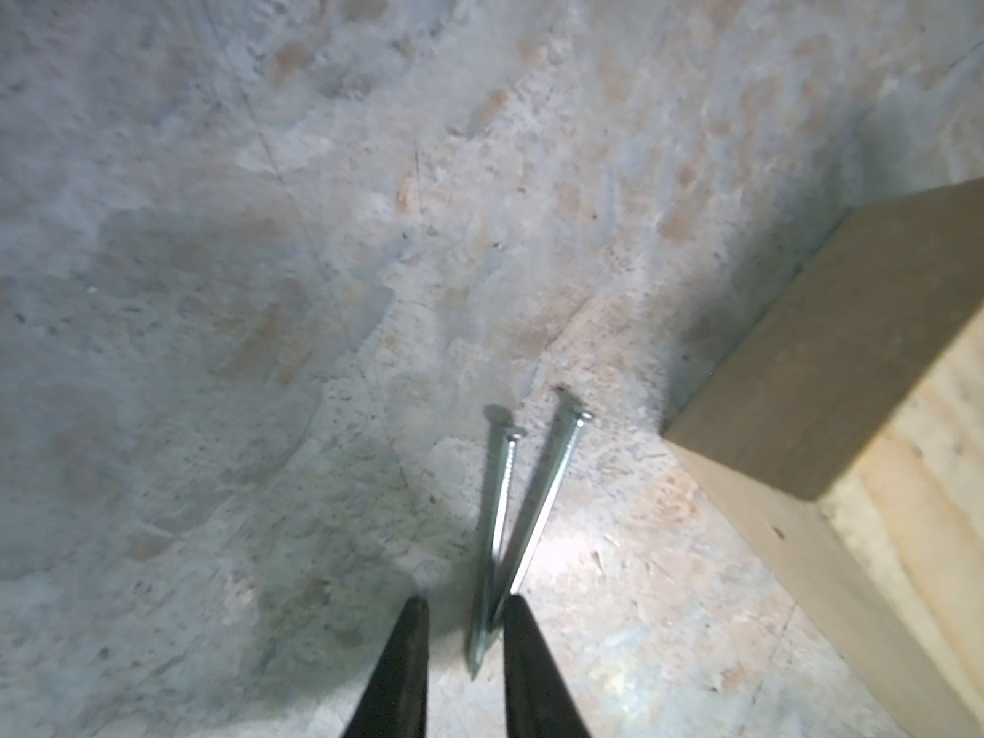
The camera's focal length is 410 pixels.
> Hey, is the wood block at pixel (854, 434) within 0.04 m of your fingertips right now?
no
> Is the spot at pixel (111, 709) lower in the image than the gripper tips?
yes
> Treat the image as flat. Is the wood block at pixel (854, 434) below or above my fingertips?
above
